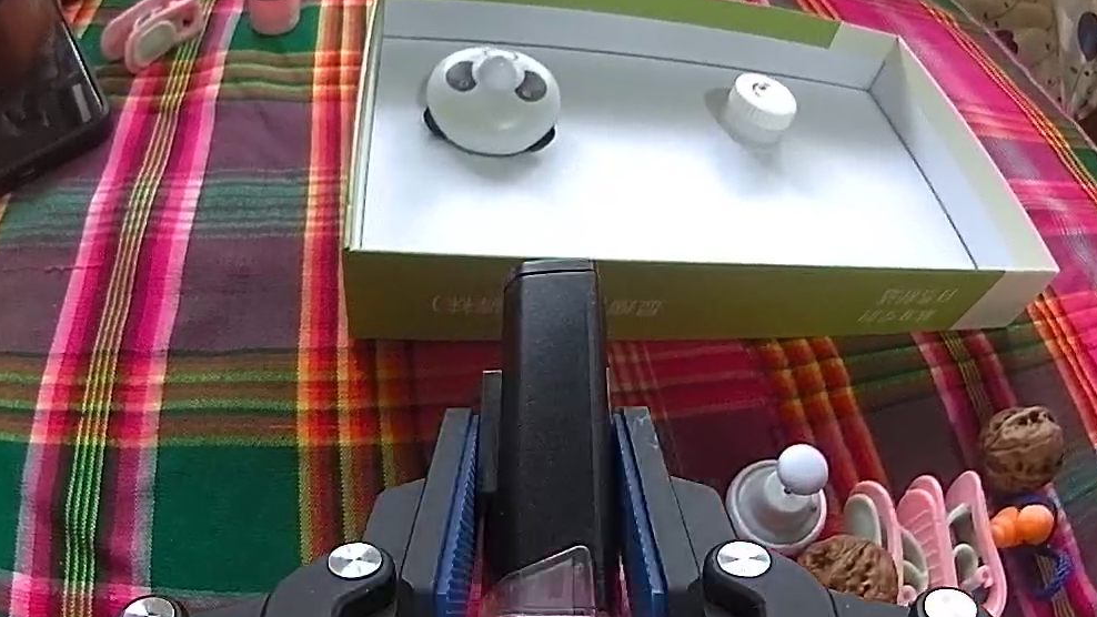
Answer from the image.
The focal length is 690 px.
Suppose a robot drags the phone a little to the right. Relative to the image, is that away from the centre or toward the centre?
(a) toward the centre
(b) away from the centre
a
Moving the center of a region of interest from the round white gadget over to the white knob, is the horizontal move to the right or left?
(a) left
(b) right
b
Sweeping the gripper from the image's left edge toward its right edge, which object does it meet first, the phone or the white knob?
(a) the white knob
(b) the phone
b
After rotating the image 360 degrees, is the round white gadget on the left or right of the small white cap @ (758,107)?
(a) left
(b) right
a
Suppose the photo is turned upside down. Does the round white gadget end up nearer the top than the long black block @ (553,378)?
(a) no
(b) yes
a
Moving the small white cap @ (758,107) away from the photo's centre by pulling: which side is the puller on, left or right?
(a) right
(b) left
a
